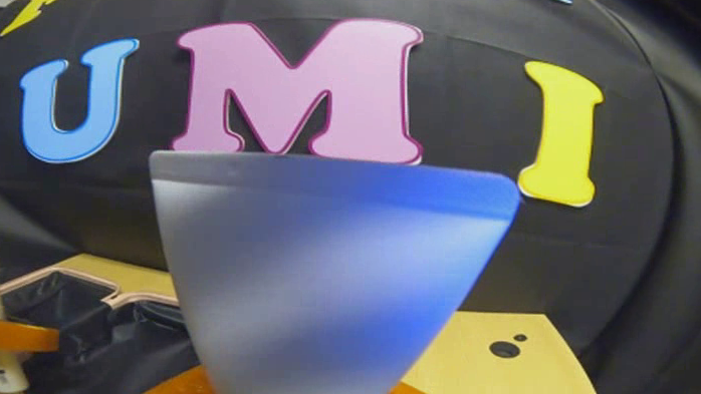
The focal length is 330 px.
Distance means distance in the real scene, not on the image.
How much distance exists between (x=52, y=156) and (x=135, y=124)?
0.226m

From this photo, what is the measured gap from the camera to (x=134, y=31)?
0.387 metres

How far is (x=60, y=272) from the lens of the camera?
40.3cm

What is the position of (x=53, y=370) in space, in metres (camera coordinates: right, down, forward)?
(-0.353, 0.230, 0.204)

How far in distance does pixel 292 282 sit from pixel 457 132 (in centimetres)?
43.2

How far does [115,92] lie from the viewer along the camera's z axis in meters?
0.409

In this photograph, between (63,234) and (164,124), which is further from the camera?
(63,234)

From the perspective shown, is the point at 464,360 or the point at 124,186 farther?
the point at 124,186

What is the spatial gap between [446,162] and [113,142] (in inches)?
21.04

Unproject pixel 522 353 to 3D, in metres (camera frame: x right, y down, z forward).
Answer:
(0.299, 0.266, 0.412)

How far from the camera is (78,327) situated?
0.269 m

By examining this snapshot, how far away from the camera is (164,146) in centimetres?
44.0

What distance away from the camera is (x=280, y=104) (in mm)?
423

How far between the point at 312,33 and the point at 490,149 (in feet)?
1.005

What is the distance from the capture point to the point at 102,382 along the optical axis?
0.228 metres

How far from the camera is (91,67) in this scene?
39.1 cm

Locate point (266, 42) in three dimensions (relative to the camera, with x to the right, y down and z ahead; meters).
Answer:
(-0.104, -0.255, 0.400)

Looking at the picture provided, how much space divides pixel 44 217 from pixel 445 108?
0.801 m

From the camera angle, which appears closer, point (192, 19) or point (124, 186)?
point (192, 19)

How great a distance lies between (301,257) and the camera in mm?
44

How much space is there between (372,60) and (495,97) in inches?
7.22
